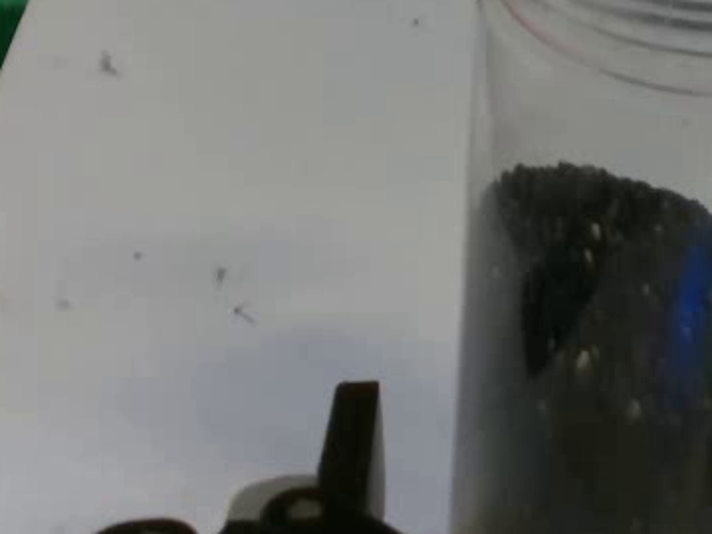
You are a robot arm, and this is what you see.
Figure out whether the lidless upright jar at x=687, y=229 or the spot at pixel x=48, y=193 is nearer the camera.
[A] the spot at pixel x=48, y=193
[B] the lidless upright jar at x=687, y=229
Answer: B
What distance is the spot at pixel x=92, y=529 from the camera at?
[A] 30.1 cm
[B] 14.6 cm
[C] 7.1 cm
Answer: A
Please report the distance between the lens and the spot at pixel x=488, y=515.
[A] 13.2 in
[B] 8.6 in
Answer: B
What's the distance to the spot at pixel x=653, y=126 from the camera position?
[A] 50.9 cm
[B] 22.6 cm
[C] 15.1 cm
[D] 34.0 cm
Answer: C
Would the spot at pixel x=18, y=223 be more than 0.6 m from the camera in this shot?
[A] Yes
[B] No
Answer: B
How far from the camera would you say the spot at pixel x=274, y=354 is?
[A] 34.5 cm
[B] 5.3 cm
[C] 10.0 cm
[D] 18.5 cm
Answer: A
